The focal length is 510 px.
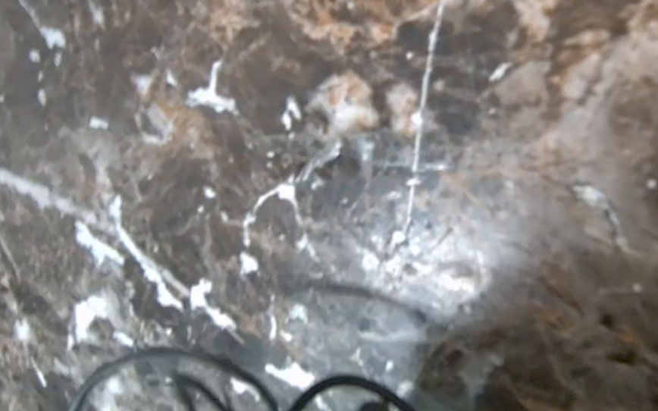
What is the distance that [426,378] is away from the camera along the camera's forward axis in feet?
0.339

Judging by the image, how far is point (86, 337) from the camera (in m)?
0.171

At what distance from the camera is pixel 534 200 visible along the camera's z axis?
8.1cm

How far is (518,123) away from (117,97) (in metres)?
0.102

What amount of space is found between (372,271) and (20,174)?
0.395 ft

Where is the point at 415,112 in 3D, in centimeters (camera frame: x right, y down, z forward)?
(1.6, -1.6, 9.0)

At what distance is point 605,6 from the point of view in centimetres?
6.7

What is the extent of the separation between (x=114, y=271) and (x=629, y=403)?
130 millimetres

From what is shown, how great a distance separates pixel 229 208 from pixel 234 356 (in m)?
0.034

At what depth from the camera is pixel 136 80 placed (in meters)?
0.132

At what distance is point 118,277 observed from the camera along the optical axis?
6.09 inches

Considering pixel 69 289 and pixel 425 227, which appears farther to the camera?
pixel 69 289

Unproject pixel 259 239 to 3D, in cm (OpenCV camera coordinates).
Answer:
(-1.4, 0.6, 12.1)

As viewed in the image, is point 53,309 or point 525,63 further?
point 53,309

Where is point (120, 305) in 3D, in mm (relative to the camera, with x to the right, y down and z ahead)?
(-54, 24, 157)

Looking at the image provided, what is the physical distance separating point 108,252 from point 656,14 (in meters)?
0.143

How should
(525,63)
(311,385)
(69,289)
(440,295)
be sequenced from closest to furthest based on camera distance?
(525,63) → (440,295) → (311,385) → (69,289)

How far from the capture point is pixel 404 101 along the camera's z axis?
0.300ft

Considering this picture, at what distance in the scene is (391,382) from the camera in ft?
0.356

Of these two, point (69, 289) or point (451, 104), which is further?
point (69, 289)

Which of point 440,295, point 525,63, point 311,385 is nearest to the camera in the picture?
point 525,63

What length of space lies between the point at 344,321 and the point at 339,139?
3.6 cm

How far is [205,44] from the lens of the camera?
4.58 inches
